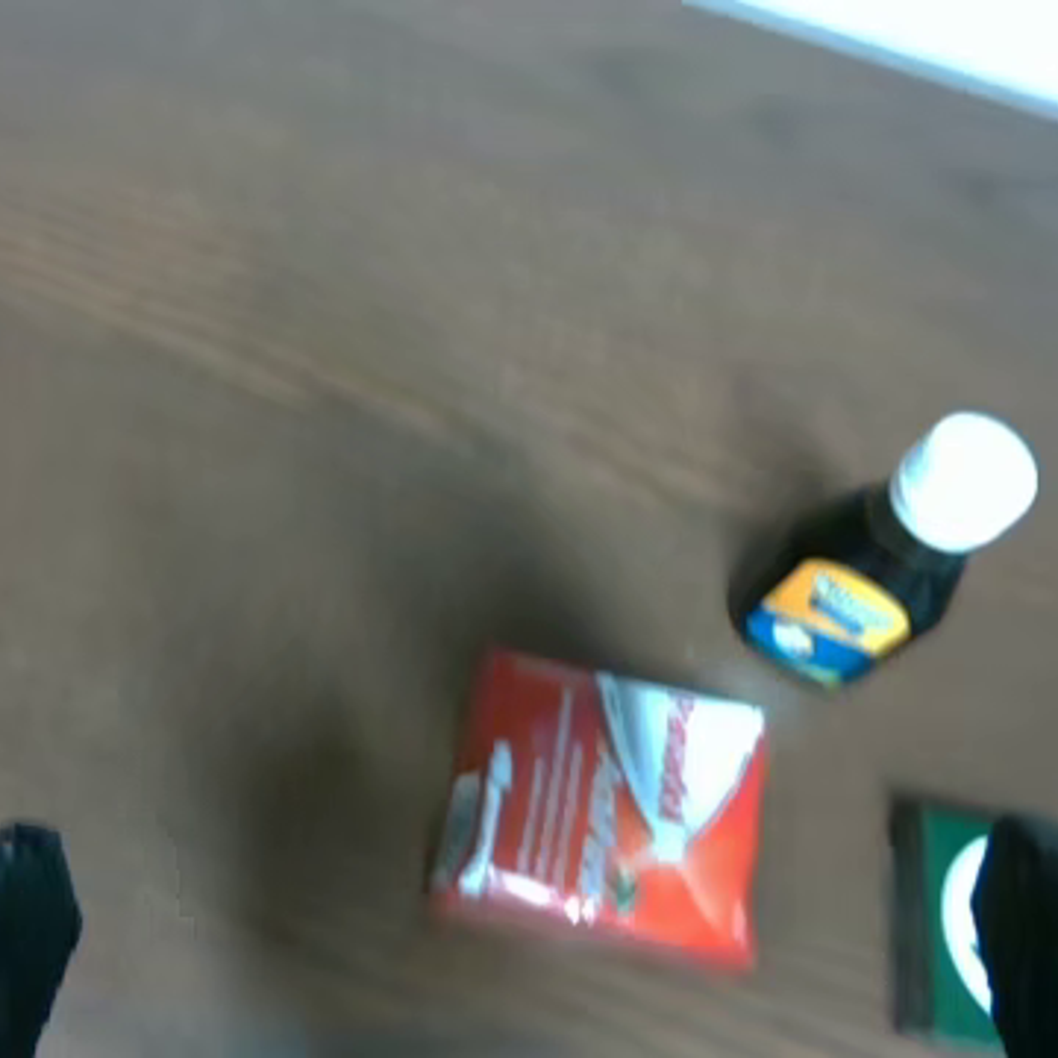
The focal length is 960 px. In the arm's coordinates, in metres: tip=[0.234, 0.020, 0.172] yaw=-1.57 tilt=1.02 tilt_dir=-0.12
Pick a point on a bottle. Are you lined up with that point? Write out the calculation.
Bottle: pixel (841, 598)
Going straight down, the gripper lands at: (351, 1019)
Gap right in the picture: about 0.128 m
Gap up in the picture: about 0.110 m
Picture right, in the arm's axes = (cos(yaw), sin(yaw)) = (cos(-1.57), sin(-1.57)) = (0.001, -1.000)
Picture up, in the arm's axes = (-sin(yaw), cos(yaw)) = (1.000, 0.001)
Move = gap right * picture right + gap up * picture up = 0.128 * (0.001, -1.000) + 0.110 * (1.000, 0.001) = (0.110, -0.128) m
Target = tip + move = (0.234, 0.020) + (0.110, -0.128) = (0.344, -0.108) m
Distance to move = sqrt(0.110^2 + (-0.128)^2) = 0.169 m
Lined up (within 0.02 m)? 0.169 >= 0.02, so no
